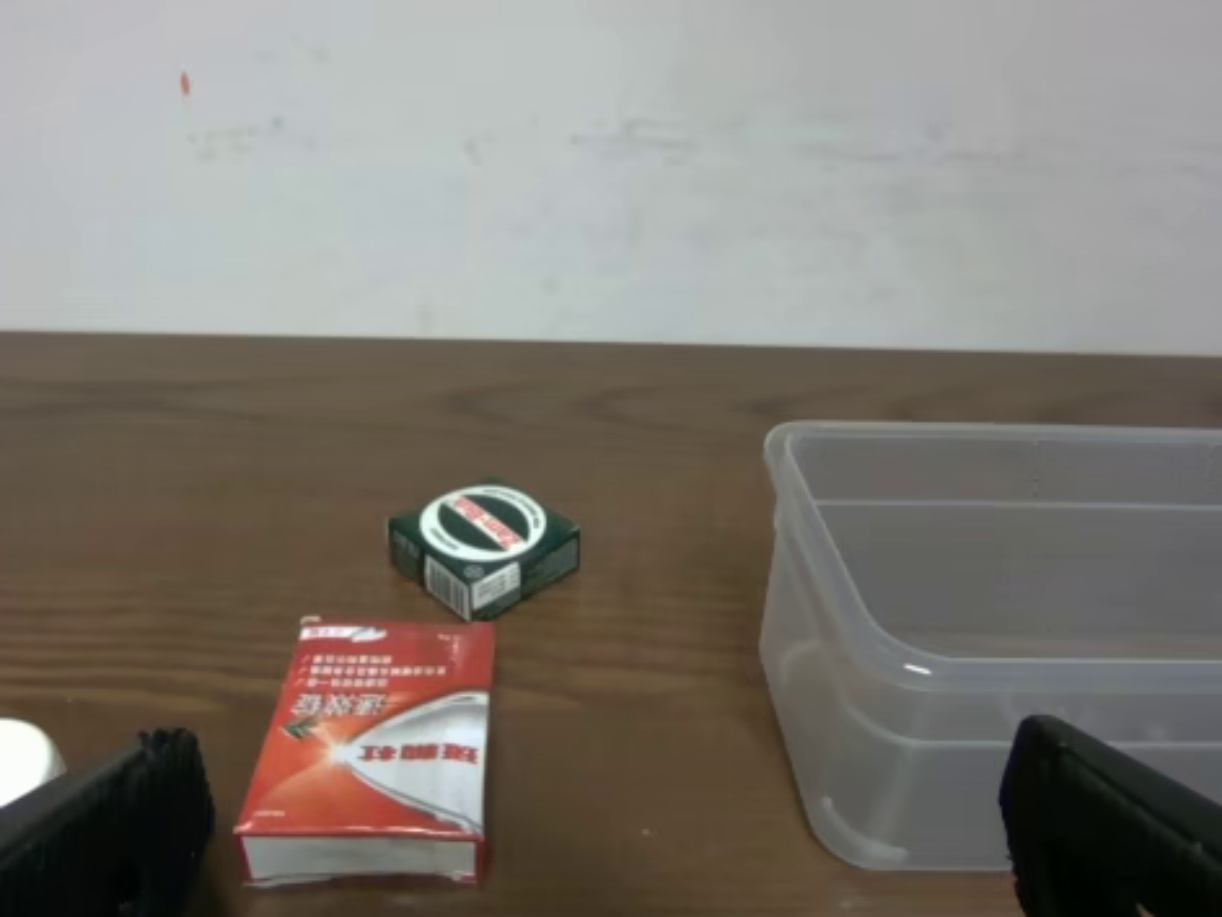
Edge to edge, how wide is the red box seen at (368, 778)? Answer: 0.070 m
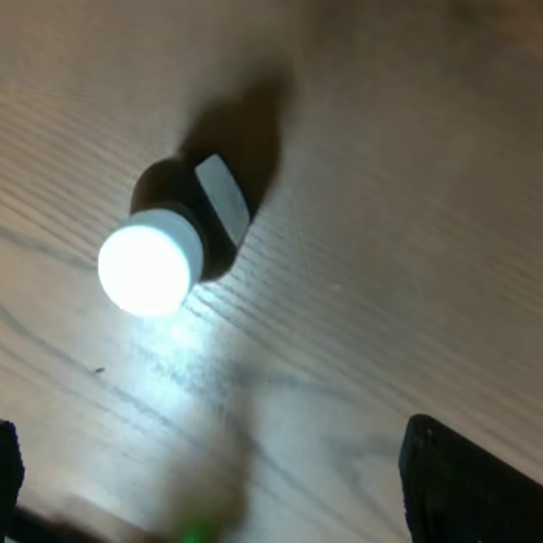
Edge to edge, how wide is the white round cap seen at (151, 256)? Answer: 0.028 m
